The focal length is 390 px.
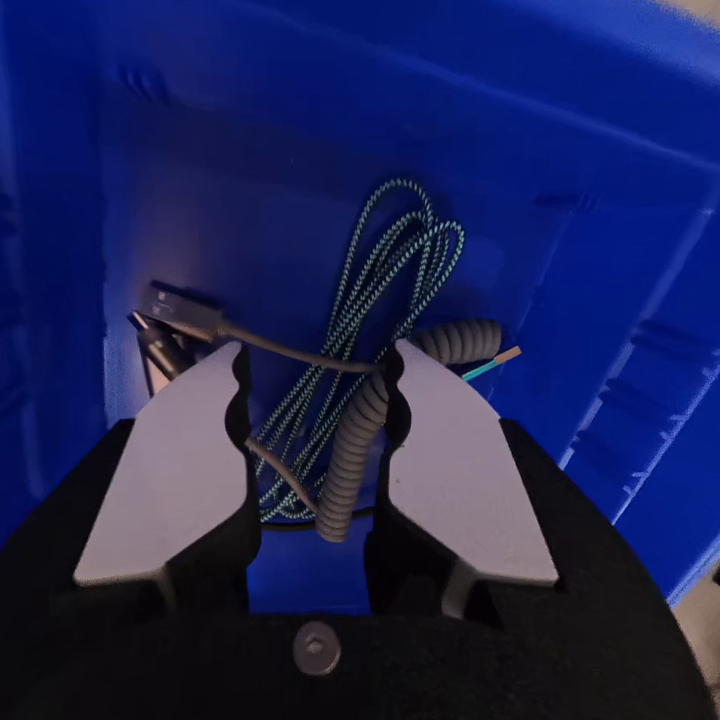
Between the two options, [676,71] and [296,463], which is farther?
[296,463]

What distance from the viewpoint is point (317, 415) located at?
186 millimetres

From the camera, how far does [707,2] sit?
16.4 cm

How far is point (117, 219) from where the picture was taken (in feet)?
0.439

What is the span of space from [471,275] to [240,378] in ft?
0.379

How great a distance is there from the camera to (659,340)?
0.144 m

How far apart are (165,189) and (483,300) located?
0.138 meters

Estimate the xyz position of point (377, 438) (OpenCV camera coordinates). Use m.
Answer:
(0.008, 0.041, 0.203)

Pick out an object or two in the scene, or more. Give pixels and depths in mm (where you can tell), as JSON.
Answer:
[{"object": "teal braided cable", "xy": [366, 311]}, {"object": "grey coiled cable", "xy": [353, 453]}, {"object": "blue bin", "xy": [361, 72], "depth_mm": 85}, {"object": "USB plug", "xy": [180, 311], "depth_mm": 143}]

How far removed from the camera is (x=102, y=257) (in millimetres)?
136

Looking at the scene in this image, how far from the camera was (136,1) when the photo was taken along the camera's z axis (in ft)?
0.229

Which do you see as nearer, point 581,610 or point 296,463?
point 581,610

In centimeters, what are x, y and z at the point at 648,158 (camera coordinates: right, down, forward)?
(6.8, -4.8, 10.4)

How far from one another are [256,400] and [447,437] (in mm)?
111

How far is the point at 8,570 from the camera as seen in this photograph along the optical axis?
0.055 m

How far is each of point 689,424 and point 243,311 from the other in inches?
6.26

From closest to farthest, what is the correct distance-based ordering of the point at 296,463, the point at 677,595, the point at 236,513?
the point at 236,513 → the point at 677,595 → the point at 296,463

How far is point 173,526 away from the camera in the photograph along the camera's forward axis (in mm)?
64
